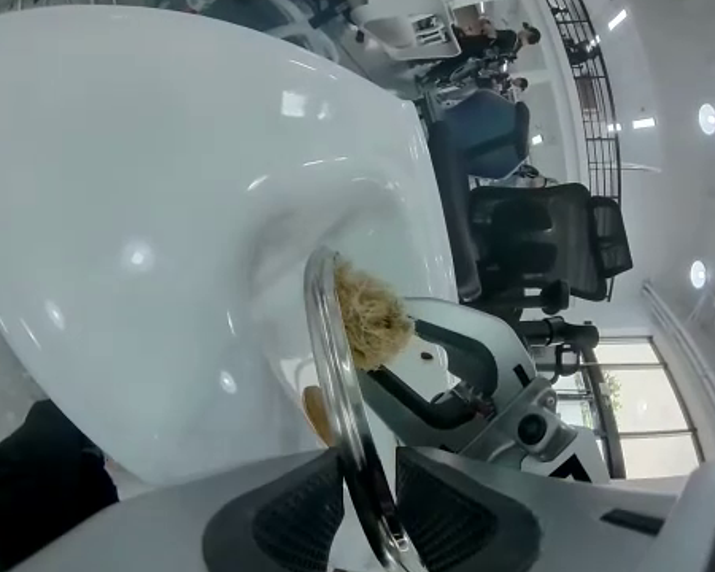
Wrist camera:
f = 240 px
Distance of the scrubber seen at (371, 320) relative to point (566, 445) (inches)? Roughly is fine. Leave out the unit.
5
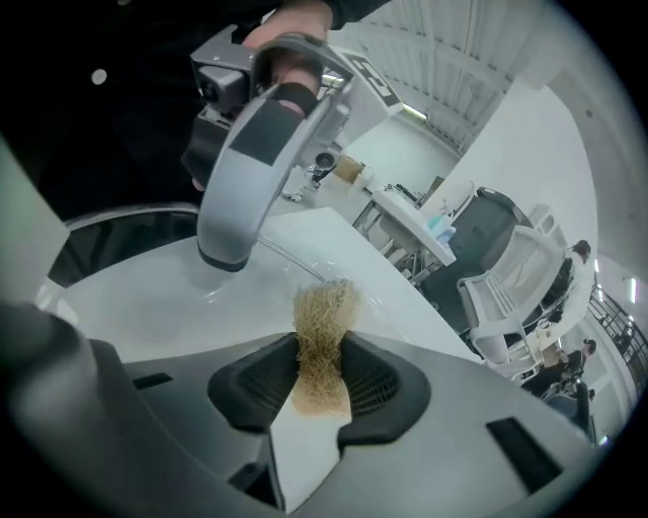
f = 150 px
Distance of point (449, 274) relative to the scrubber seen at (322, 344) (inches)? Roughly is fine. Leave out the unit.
49
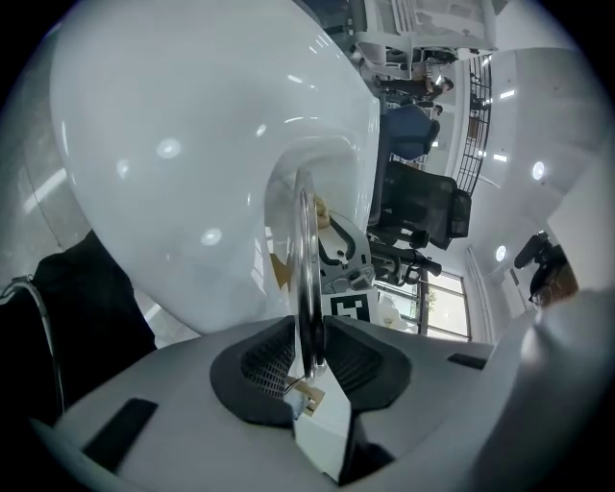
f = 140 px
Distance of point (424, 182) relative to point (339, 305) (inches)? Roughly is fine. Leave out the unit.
42
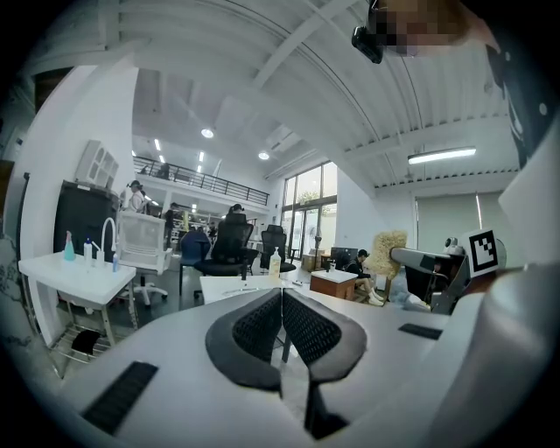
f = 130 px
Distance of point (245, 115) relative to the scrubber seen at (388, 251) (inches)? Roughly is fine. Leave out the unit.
227
